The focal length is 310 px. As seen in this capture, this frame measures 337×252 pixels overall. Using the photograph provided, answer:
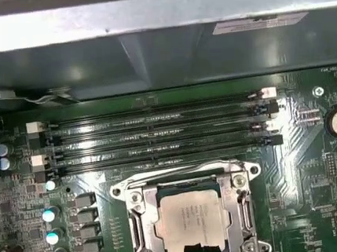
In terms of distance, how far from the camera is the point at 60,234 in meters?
0.209

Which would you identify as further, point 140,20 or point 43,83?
point 43,83

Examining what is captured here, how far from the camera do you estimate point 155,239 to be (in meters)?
0.205

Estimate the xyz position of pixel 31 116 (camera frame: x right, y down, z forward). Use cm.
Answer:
(-9.2, -0.6, 21.4)

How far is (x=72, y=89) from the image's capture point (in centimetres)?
19.5

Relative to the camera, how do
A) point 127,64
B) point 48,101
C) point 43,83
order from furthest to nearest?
point 48,101, point 43,83, point 127,64

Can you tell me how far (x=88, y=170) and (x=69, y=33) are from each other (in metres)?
0.161

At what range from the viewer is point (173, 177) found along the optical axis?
210 millimetres

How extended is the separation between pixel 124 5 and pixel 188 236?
0.569 ft

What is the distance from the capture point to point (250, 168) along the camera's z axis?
0.213 meters

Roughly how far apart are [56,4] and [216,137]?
16.2 cm

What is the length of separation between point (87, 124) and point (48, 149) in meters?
0.029

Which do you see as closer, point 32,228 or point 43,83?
point 43,83

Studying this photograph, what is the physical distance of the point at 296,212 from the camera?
0.212 metres

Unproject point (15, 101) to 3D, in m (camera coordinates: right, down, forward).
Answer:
(-0.090, -0.015, 0.187)

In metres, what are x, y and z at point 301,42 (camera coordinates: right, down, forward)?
(0.061, -0.038, 0.141)

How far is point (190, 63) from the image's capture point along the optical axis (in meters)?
0.151

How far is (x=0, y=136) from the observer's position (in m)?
0.214

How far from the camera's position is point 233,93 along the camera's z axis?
212mm

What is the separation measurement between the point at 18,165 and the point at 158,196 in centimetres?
9.8

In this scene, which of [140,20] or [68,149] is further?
[68,149]

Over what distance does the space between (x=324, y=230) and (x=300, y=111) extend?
8.7 cm

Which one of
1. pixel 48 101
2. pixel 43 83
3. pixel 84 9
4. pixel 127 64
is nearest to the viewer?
pixel 84 9
